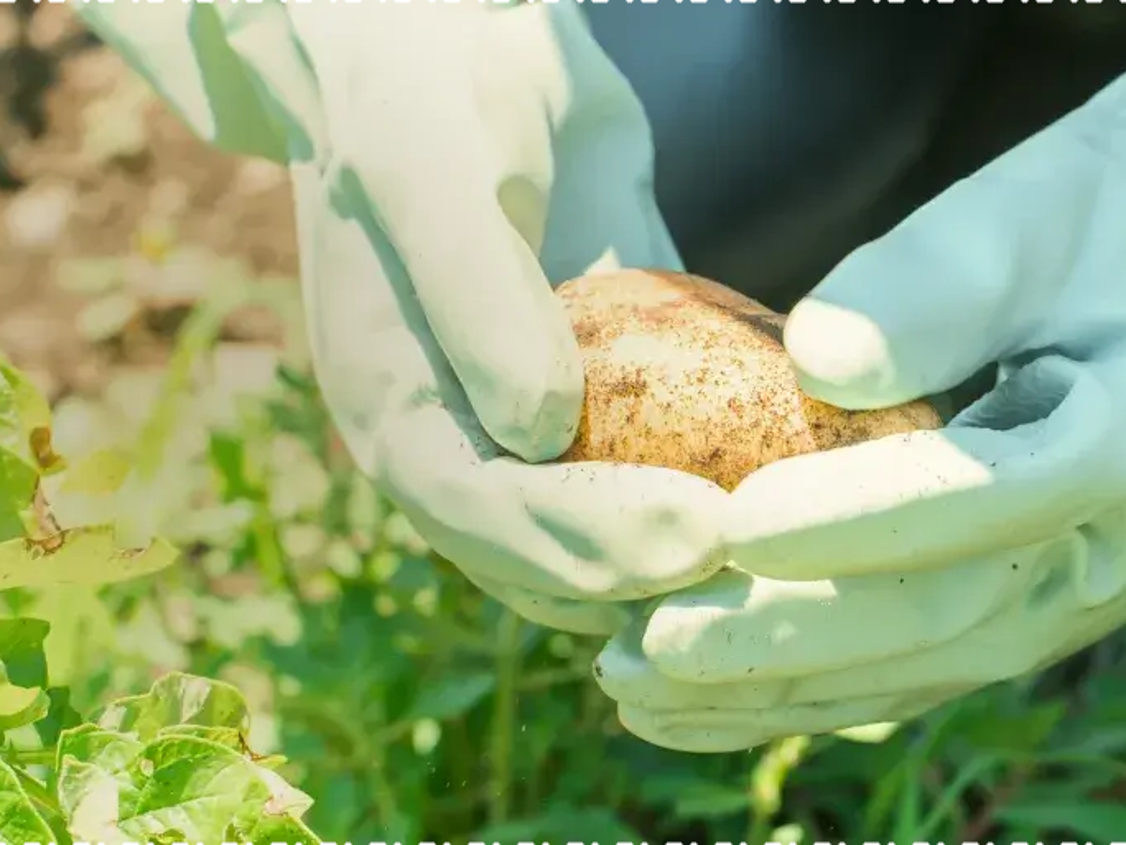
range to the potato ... 55.1 centimeters
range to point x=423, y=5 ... 57.8 centimeters
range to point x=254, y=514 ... 75.0 centimeters
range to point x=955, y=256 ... 52.2 centimeters
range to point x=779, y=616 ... 53.4 centimeters
